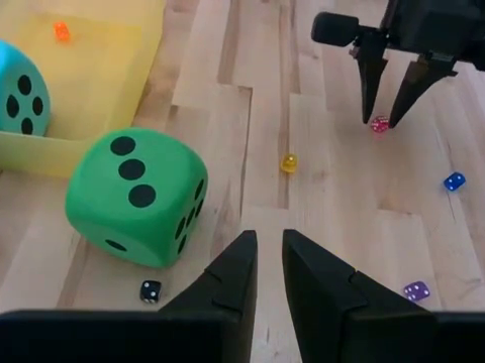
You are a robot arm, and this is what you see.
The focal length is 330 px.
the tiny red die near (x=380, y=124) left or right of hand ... right
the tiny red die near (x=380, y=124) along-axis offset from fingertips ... 0.27 m
